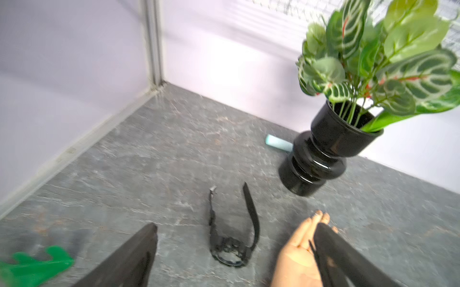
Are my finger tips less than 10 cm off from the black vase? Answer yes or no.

no

